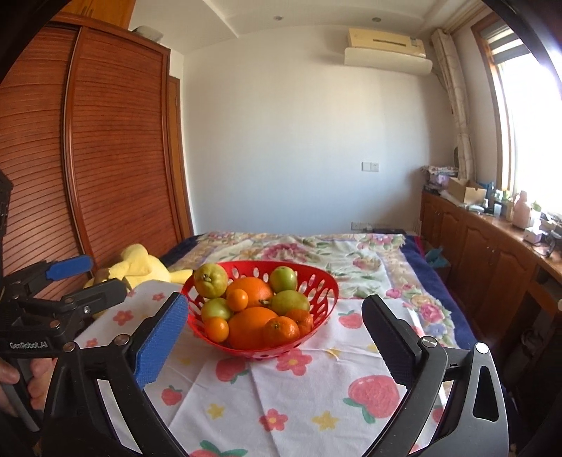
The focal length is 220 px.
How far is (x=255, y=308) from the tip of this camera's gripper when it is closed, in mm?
195

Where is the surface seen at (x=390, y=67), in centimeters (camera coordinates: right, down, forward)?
(108.9, -155.6, 137.4)

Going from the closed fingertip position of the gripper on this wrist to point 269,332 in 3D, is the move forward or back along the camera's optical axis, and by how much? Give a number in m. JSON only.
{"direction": "forward", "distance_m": 0.130}

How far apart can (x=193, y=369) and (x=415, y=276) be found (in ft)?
3.40

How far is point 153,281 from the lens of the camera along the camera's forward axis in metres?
0.51

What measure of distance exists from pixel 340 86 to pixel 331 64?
0.25 m

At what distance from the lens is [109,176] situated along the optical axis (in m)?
0.75

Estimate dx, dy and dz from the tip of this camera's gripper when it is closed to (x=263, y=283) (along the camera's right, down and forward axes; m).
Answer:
(-0.022, 0.051, 0.238)

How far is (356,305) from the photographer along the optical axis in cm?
40.1

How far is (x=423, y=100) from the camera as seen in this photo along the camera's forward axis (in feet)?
4.76

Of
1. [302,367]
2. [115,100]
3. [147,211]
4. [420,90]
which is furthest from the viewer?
[420,90]

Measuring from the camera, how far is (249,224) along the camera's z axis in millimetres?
2312

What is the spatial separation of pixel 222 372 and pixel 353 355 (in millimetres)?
204

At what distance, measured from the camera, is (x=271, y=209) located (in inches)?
86.79

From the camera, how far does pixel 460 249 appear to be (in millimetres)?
1145

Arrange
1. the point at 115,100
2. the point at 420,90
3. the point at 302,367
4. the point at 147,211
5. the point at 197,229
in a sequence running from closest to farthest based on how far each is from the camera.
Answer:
the point at 302,367 < the point at 115,100 < the point at 147,211 < the point at 420,90 < the point at 197,229

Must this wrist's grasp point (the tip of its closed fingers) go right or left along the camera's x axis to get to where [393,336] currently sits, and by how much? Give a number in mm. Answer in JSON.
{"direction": "right", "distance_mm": 47}

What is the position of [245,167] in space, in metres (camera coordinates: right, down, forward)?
(-0.298, -0.652, 2.092)

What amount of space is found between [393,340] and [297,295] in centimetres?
27.2

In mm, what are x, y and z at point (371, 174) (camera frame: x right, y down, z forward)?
(912, -553, 1871)

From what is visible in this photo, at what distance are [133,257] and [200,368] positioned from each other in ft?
1.98

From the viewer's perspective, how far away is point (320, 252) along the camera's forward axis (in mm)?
1243

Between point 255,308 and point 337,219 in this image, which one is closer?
point 255,308

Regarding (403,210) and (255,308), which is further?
(403,210)

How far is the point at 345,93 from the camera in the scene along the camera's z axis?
5.358 ft

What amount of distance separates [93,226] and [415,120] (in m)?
2.53
